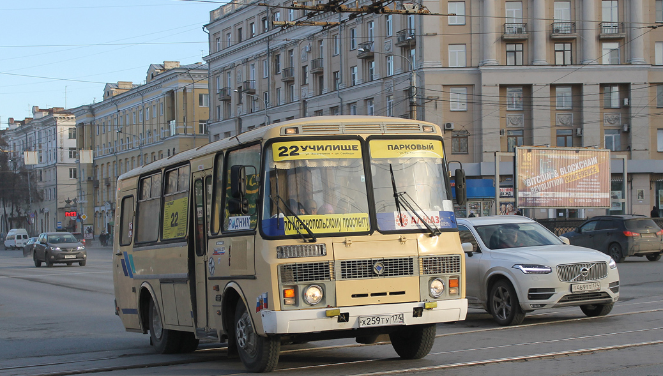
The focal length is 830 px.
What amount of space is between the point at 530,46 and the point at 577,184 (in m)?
22.7

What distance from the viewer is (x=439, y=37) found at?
185 ft

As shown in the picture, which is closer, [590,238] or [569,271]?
[569,271]

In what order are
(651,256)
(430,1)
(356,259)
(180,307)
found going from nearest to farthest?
1. (356,259)
2. (180,307)
3. (651,256)
4. (430,1)

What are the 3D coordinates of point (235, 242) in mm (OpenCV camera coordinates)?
(-1006, 568, 8752)

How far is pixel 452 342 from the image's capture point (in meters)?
10.7

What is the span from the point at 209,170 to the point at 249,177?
4.04 feet

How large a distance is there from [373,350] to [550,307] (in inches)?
113

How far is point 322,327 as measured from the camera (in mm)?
8005

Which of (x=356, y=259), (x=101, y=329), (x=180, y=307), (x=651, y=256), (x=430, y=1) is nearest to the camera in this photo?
(x=356, y=259)

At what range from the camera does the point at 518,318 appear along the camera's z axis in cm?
1210

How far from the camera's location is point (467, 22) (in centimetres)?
5646

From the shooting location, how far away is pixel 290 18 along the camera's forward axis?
219 feet

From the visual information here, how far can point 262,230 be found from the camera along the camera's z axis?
321 inches

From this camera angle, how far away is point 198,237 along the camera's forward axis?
9761mm

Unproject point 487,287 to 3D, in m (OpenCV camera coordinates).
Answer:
(2.37, 1.51, 12.62)

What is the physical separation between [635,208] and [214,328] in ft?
168

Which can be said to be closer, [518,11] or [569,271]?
[569,271]

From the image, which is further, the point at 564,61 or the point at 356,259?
the point at 564,61

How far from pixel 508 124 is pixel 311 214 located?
50500 mm

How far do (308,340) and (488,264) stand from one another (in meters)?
4.91

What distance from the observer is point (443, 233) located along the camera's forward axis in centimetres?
861

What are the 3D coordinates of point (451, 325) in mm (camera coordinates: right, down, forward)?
(1851, 2132, 12869)
